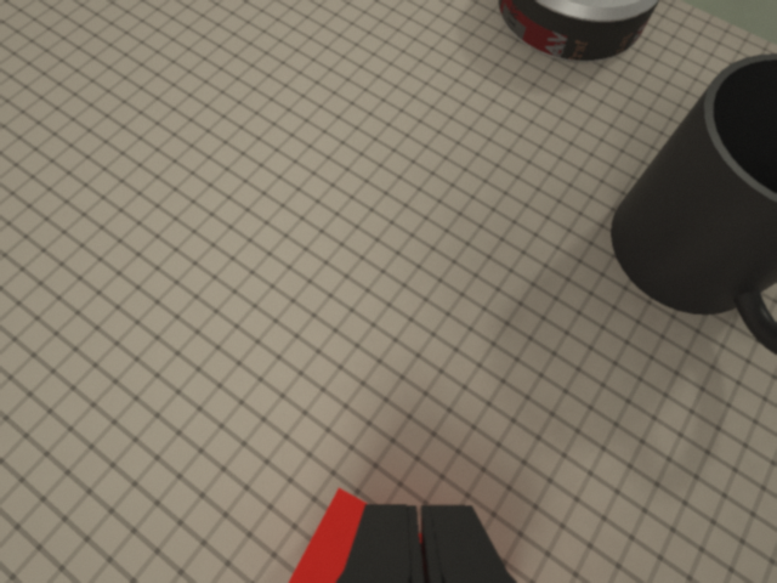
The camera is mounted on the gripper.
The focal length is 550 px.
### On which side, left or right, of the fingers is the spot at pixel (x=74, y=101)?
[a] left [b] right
a

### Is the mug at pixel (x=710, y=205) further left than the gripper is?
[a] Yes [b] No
b

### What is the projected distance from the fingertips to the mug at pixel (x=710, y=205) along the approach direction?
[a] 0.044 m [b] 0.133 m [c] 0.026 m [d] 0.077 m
d

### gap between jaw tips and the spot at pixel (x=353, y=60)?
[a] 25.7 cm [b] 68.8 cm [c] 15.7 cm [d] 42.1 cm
a

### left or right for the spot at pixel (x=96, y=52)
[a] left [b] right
a

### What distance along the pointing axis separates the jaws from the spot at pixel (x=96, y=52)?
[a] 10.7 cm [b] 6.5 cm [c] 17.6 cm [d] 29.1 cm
c

